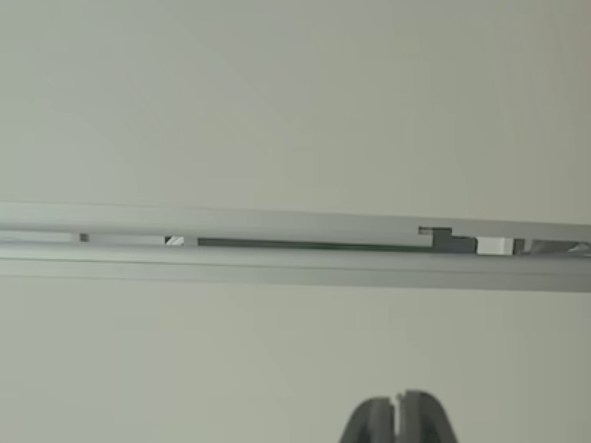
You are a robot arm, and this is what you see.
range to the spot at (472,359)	72.6 cm
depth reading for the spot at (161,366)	77.0 cm
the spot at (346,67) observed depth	68.5 cm
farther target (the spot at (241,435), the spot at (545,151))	the spot at (241,435)
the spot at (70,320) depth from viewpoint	76.2 cm
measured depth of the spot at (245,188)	72.6 cm
